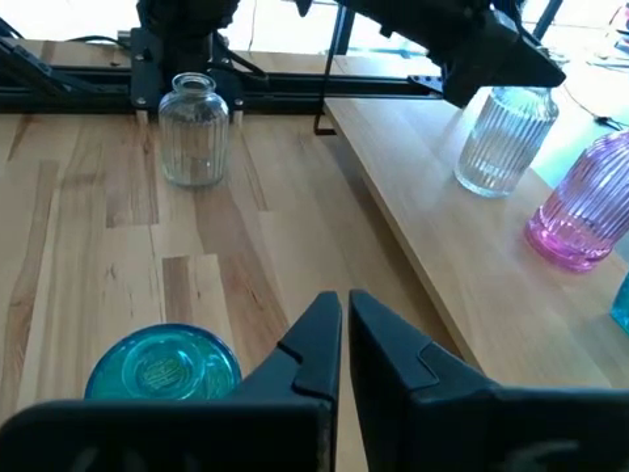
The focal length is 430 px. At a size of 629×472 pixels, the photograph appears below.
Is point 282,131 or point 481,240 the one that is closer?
point 481,240

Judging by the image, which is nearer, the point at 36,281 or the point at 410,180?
the point at 36,281

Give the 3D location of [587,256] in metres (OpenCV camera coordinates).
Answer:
(0.222, 0.017, 0.349)

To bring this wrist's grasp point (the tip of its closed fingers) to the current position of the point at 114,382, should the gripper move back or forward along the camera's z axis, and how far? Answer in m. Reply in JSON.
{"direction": "forward", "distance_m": 0.072}

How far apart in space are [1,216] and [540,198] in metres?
0.49

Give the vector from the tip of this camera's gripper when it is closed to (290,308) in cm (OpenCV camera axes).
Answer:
(-2.7, 3.8, 22.4)

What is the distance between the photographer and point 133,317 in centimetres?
30.1

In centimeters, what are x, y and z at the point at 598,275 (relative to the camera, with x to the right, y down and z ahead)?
(23.8, 3.4, 36.1)

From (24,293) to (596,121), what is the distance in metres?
3.42

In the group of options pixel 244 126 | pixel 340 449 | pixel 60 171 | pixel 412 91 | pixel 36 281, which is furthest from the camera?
pixel 412 91

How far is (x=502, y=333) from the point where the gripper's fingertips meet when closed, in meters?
0.23

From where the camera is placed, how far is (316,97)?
55.2 cm

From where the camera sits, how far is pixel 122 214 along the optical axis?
1.210ft

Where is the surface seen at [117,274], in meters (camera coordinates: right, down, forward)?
(-0.153, 0.030, 0.324)

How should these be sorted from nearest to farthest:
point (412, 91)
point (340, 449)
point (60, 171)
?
point (340, 449) → point (60, 171) → point (412, 91)

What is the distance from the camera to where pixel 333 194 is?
44.5 centimetres

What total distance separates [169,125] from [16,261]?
163mm

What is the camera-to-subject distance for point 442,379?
62 mm

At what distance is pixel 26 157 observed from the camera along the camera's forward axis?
0.40 m

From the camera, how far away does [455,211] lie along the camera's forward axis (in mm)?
389

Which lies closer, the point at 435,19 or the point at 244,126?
the point at 435,19

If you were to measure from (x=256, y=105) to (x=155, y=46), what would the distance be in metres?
0.14

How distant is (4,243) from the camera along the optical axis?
32.4 cm

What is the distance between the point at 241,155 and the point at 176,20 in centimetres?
14.6

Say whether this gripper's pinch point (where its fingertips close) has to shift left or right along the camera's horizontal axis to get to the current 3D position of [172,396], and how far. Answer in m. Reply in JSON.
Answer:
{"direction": "left", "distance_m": 0.069}

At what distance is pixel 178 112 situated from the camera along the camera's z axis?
0.36 meters

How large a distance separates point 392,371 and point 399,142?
41.8cm
